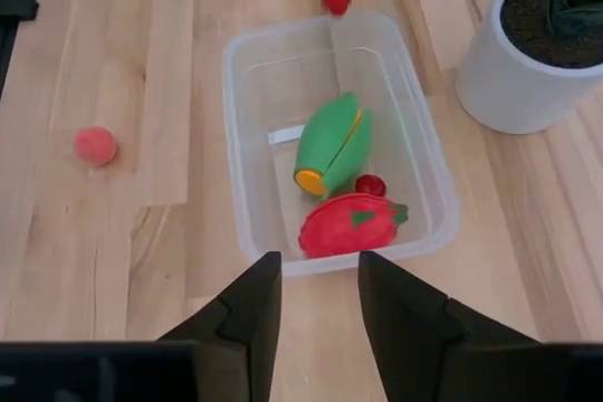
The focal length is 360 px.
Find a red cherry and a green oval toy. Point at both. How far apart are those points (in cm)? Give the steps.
Red cherry: at (369, 183), depth ≈ 26.7 cm
Green oval toy: at (334, 143), depth ≈ 25.6 cm
Difference in the image plane ≈ 3.8 cm
Depth difference = 26.7 - 25.6 = 1.1 cm
Total distance = sqrt(difference in the image plane^2 + depth difference^2) = sqrt(3.8^2 + 1.1^2) = 4.0 cm
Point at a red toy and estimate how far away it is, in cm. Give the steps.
Location: (352, 225)
Edges: (300, 231), (407, 213)
Size in pixels = sqrt((407 - 300)^2 + (231 - 213)^2) = 109 px
True size ≈ 7.4 cm
Distance from the camera = focal length * true size / size in pixels = 360 * 7.4 / 109 = 24.4 cm
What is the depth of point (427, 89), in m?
0.32
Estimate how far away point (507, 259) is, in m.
0.27
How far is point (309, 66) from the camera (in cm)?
27.3
